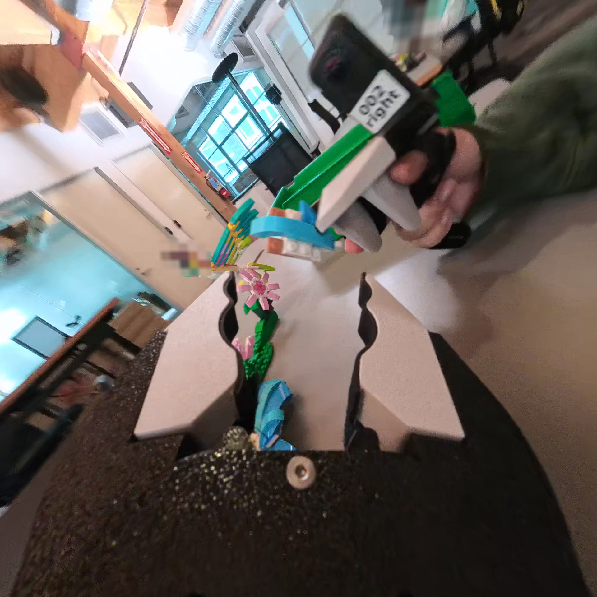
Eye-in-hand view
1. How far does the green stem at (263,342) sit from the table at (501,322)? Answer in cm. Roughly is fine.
25 centimeters
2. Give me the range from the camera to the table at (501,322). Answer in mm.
159 millimeters
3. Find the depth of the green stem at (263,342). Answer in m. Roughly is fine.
0.33 meters
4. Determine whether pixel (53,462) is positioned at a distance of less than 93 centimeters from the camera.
yes
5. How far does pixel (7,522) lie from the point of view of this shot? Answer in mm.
352 millimeters
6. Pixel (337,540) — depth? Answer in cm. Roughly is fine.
4 centimeters
